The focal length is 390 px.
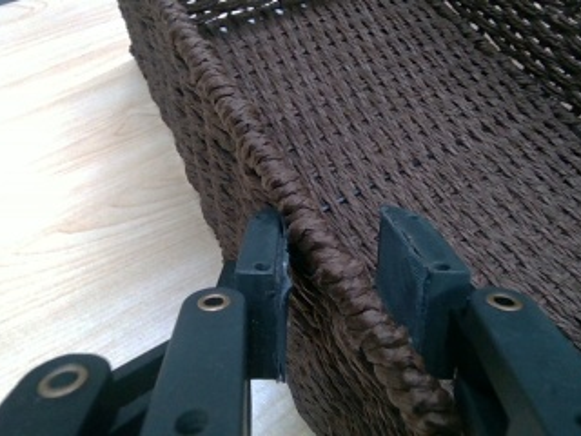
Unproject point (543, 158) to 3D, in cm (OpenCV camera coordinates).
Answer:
(15.8, -3.7, 24.4)

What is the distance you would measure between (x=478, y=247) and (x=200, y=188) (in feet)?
0.495

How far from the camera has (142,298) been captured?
0.197 metres

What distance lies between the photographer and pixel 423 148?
244 millimetres

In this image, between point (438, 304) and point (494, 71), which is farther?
point (494, 71)

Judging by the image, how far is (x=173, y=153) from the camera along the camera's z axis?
24.7 centimetres

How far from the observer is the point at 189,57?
144 millimetres

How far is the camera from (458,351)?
74 mm

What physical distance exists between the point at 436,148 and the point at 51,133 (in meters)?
0.245

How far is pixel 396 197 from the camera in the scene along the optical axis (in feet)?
0.732

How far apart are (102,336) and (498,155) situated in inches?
9.66

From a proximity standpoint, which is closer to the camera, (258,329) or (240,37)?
(258,329)

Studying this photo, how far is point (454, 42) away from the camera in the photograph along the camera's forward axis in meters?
0.300

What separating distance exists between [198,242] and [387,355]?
159 millimetres

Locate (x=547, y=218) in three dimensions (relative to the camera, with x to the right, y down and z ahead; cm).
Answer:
(14.5, 0.0, 22.1)

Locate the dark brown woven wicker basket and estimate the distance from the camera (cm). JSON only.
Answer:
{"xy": [452, 137], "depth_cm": 24.9}

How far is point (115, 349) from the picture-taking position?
7.23 inches
